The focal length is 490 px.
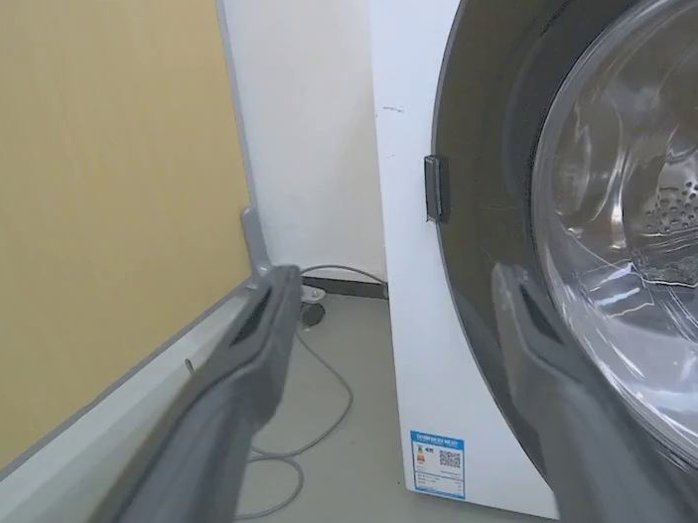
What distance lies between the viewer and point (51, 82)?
2.405ft

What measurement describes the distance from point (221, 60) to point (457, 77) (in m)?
0.79

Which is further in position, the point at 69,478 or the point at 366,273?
the point at 366,273

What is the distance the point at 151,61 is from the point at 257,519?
2.525ft

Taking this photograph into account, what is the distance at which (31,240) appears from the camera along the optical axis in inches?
29.34

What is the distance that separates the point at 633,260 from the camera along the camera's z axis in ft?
1.46

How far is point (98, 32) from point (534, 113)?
713mm

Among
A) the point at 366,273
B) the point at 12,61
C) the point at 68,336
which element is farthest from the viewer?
the point at 366,273

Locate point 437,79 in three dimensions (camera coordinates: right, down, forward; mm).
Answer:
(76, -157, 409)

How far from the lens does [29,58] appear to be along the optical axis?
69.9 centimetres

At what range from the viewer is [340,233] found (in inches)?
46.11

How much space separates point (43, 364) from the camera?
789 mm

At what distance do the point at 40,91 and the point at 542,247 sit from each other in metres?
0.71

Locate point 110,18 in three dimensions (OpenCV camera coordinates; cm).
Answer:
(-37.8, -38.8, 80.0)

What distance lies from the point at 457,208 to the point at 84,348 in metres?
0.70

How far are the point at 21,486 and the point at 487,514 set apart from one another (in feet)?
2.26

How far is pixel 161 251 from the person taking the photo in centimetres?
97.0

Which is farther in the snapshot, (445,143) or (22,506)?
(22,506)

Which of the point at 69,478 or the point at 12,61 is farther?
the point at 69,478

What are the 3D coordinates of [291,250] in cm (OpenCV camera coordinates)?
(-14.1, -2.7, 124.0)

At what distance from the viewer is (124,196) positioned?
88.1 cm

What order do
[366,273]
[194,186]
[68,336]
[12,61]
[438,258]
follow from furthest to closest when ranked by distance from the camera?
[366,273] > [194,186] > [68,336] > [12,61] > [438,258]

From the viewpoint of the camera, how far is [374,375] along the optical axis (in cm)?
94.8
